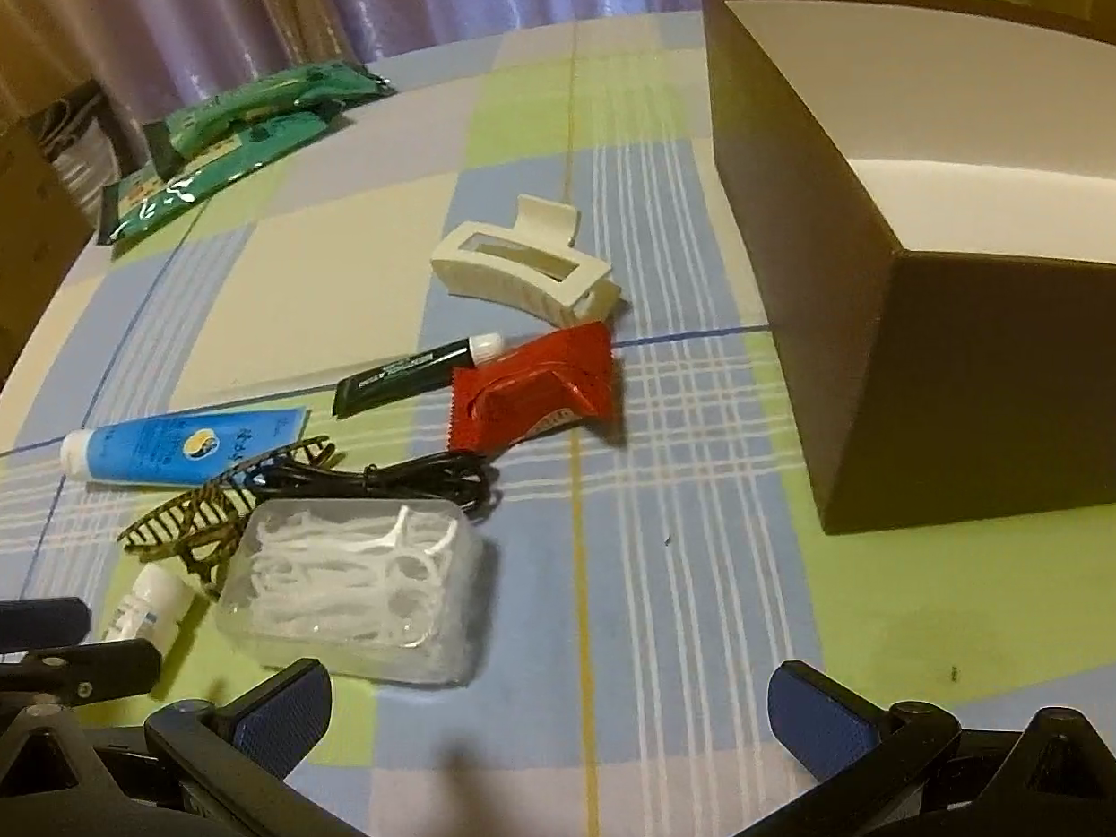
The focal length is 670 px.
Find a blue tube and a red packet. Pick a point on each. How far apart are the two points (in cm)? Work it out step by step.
Blue tube: at (160, 449), depth ≈ 28.3 cm
Red packet: at (554, 380), depth ≈ 24.4 cm
Difference in the image plane ≈ 18.9 cm
Depth difference = 28.3 - 24.4 = 3.9 cm
Total distance = sqrt(difference in the image plane^2 + depth difference^2) = sqrt(18.9^2 + 3.9^2) = 19.3 cm
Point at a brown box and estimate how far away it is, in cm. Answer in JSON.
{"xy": [12, 219], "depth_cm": 82.6}
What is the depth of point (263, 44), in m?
1.106
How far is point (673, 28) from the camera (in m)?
0.482
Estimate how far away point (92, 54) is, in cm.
100.6
